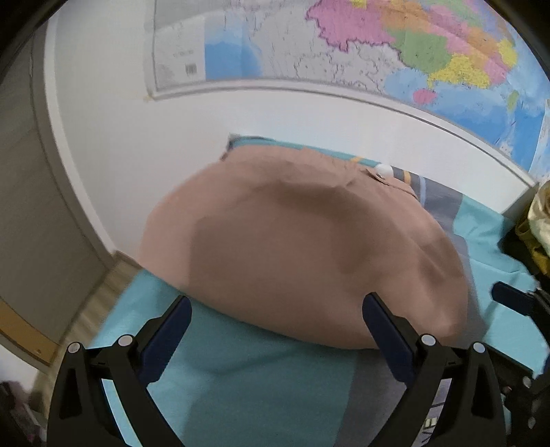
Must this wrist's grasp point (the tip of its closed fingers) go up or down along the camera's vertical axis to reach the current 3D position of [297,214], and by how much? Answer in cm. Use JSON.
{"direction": "up", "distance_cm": 5.4}

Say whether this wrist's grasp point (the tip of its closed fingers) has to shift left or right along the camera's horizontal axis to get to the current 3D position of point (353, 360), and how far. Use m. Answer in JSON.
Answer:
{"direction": "right", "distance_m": 0.062}

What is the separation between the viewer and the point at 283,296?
0.486ft

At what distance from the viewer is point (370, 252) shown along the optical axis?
163 mm

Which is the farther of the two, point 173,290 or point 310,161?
point 310,161

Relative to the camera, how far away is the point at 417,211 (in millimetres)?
212

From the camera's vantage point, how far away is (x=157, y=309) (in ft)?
0.525

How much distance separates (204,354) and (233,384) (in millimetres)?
34

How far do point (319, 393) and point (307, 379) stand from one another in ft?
0.050

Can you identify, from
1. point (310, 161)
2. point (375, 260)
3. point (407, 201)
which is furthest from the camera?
point (310, 161)

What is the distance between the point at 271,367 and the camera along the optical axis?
13.6 centimetres

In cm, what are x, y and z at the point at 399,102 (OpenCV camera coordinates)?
(17.6, -18.7, 21.6)

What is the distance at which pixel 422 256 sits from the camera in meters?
0.159

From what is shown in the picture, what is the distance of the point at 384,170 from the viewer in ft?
0.938

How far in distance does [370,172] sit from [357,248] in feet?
0.481

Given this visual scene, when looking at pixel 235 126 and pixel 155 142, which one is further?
pixel 155 142

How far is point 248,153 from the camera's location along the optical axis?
300 millimetres

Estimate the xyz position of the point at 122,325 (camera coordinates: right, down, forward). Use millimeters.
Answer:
(-142, 84, 144)

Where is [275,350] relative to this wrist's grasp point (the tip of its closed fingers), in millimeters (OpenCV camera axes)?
(0, 55, 15)

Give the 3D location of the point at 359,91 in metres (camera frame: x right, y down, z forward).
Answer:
(0.119, -0.203, 0.229)

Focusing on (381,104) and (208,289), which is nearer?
(208,289)

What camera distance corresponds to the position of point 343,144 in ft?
0.971

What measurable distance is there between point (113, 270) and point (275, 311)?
53.87 inches

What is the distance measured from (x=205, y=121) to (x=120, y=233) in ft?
2.829

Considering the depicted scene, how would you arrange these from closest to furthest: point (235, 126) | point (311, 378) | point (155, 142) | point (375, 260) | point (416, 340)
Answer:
point (416, 340), point (311, 378), point (375, 260), point (235, 126), point (155, 142)

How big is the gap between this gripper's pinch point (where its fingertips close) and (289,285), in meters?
0.023

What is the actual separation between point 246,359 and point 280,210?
136mm
